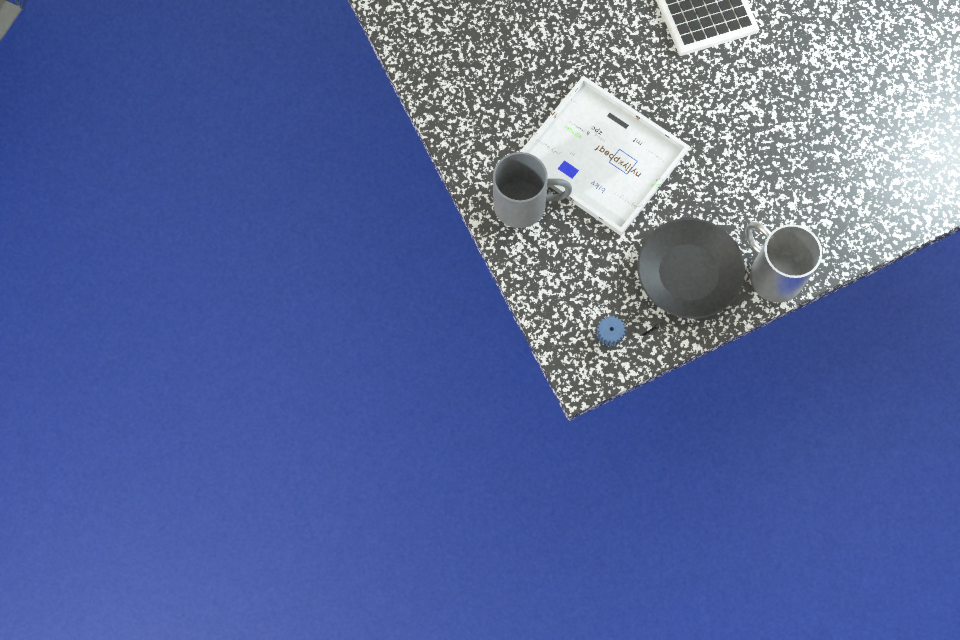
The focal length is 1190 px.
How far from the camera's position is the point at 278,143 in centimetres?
282.0

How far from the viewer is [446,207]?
108.71 inches

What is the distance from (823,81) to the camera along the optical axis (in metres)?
1.831

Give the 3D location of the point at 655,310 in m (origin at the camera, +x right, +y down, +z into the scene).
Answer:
(0.254, -0.014, 1.724)

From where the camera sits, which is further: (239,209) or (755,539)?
(239,209)

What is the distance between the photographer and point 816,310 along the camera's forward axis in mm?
2666

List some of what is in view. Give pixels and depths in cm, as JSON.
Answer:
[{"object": "mug", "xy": [787, 257], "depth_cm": 174.1}]

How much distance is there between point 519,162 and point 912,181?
590 mm

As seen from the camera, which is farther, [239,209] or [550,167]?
[239,209]

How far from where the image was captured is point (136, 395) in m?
2.638

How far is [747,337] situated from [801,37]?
932mm

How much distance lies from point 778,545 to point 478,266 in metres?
0.892

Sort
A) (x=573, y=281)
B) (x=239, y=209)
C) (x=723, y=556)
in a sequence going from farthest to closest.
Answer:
1. (x=239, y=209)
2. (x=723, y=556)
3. (x=573, y=281)

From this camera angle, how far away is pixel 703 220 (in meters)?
1.741

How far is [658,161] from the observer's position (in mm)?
1793

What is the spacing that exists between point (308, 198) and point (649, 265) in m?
1.243

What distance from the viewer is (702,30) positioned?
1.844 m

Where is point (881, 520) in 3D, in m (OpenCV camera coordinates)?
(0.848, 0.424, 2.521)
